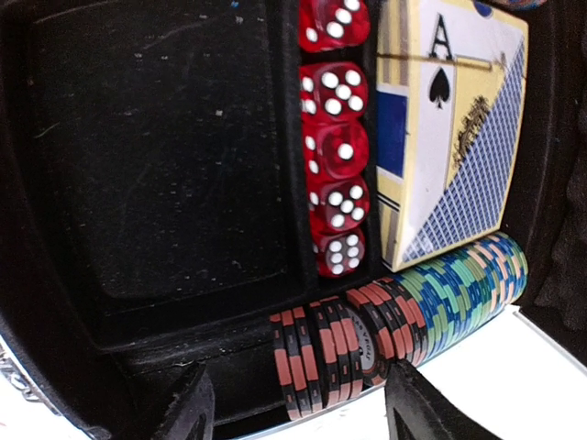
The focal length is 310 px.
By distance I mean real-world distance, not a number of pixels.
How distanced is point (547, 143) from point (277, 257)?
0.117 meters

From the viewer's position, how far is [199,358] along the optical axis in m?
0.108

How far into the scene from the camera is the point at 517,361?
300 mm

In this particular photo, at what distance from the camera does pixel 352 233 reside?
9.4 centimetres

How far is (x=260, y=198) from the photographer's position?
94 millimetres

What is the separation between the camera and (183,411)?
0.071 meters

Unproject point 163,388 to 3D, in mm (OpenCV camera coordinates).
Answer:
(-51, 66, 102)

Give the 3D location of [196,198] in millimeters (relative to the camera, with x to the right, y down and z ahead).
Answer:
(-28, -6, 86)

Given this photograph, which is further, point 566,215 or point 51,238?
point 566,215

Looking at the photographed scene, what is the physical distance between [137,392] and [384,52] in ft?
0.475

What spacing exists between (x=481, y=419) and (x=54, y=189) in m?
0.485

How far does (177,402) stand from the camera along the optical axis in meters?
0.069

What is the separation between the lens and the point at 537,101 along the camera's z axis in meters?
0.092

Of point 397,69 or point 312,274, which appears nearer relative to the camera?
point 397,69

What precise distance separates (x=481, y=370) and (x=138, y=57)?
14.89 inches

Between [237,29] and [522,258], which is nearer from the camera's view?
[237,29]

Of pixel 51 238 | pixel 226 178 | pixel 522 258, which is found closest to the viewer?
pixel 51 238

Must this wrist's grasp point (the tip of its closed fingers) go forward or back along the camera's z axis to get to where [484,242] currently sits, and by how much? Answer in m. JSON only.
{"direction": "forward", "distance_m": 0.028}

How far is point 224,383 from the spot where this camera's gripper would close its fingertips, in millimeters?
33

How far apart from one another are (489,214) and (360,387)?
85 mm

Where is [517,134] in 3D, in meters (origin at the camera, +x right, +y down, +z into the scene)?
(0.089, -0.033, 0.100)

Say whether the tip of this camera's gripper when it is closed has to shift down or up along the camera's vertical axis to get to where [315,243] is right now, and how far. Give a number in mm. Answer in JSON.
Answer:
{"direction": "up", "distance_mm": 45}

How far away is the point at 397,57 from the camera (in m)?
0.074

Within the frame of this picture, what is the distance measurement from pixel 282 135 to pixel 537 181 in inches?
4.26

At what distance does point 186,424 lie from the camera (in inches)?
2.91

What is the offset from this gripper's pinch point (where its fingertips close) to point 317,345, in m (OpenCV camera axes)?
(0.005, -0.014, -0.005)

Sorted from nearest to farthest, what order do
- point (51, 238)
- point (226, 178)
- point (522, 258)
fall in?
1. point (51, 238)
2. point (226, 178)
3. point (522, 258)
